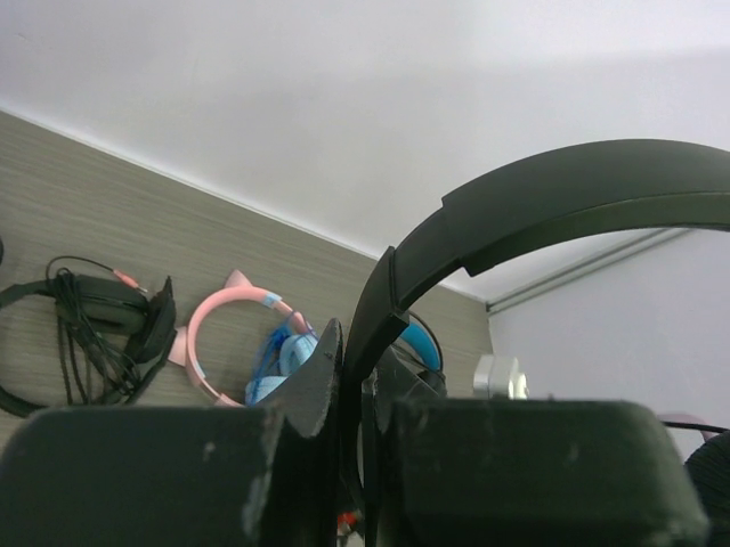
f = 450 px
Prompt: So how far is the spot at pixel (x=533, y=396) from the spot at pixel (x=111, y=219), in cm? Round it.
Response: 86 cm

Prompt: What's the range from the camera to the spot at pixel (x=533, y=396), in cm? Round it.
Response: 96 cm

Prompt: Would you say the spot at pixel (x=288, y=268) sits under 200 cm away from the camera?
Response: yep

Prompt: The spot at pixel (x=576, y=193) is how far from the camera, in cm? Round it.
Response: 7 cm

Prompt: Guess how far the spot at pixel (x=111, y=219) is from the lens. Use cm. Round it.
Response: 58 cm

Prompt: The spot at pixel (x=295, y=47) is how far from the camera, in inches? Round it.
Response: 20 in

